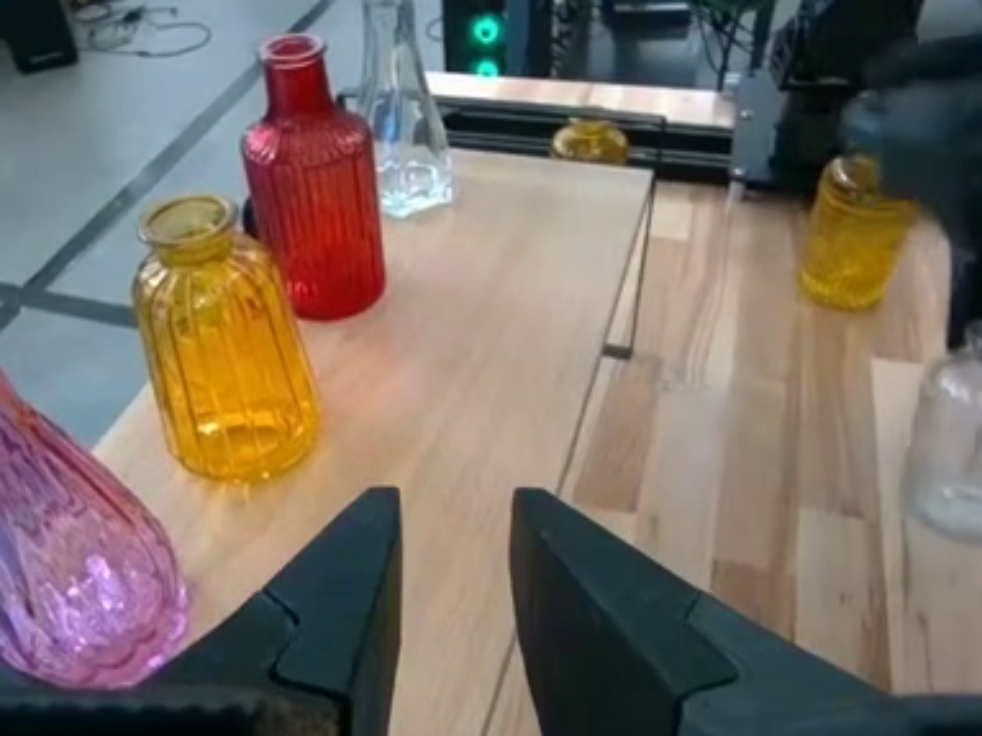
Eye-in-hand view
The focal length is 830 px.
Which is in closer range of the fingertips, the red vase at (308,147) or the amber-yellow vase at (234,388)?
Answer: the amber-yellow vase
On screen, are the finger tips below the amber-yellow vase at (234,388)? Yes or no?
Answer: yes
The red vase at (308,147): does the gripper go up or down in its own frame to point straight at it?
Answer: up
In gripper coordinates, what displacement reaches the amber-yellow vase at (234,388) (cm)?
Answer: 6.9 cm left; 5.3 cm down; 19.6 cm forward
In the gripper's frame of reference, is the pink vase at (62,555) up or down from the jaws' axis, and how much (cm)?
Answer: 7.5 cm down
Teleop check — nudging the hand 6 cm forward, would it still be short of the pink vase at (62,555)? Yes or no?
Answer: yes
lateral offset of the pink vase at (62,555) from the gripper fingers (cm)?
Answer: 10.7 cm left
